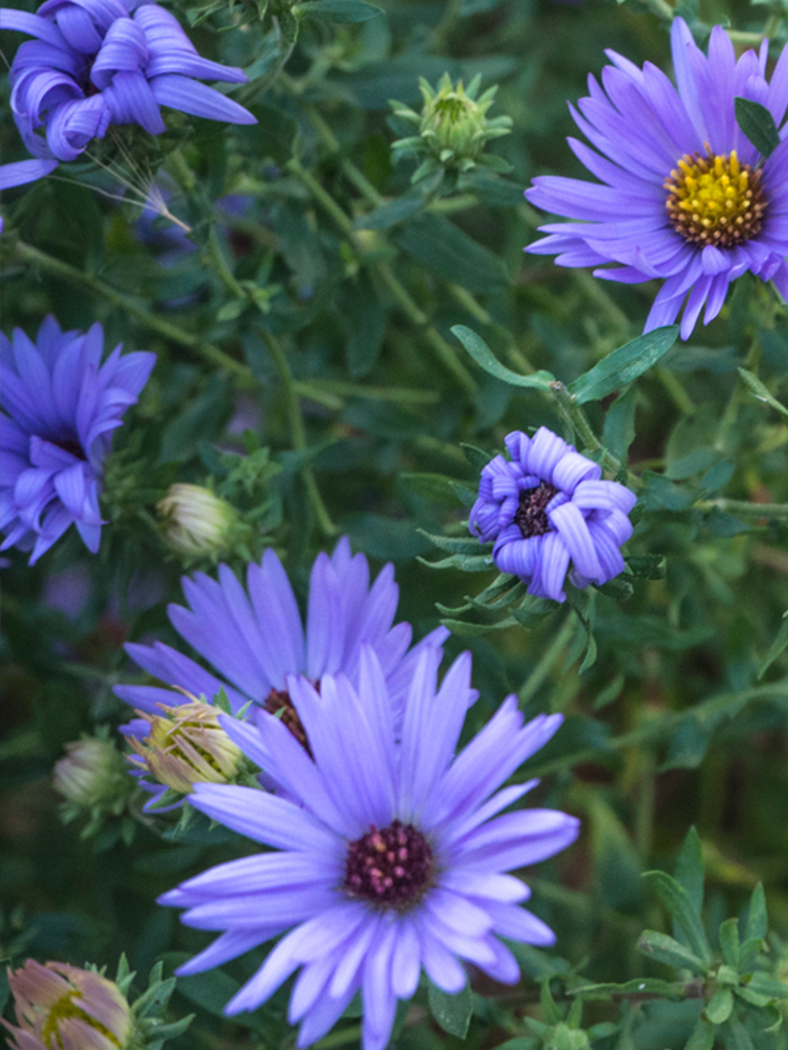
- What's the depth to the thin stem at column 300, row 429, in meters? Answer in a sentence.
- The distance between the lens and the thin stem at column 300, row 429 is 0.140 meters.
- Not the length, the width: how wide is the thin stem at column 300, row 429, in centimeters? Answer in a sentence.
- The span of the thin stem at column 300, row 429 from edge to edge is 0.1 centimeters.
